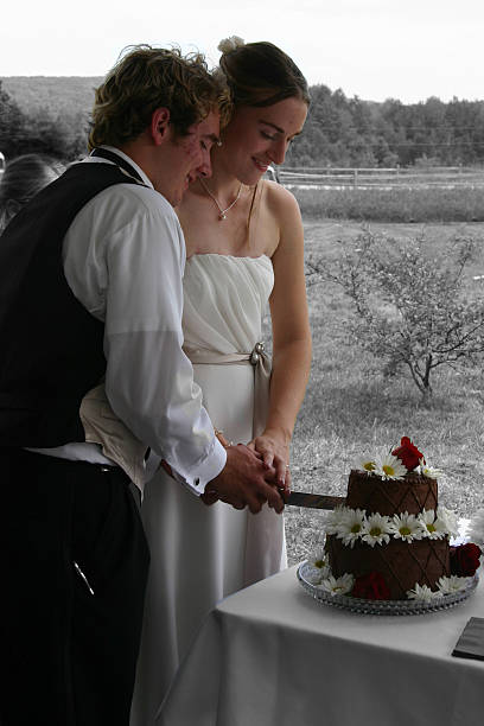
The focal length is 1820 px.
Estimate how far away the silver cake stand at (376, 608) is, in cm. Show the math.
Edge pixels: (296, 573), (474, 591)
Physical size ≈ 31.7 cm
Size in the image = √((474 − 296)² + (591 − 573)²) = 179 px
Distance = focal length × physical size ÷ size in the image = 1820 × 31.7 ÷ 179 = 322.3 cm
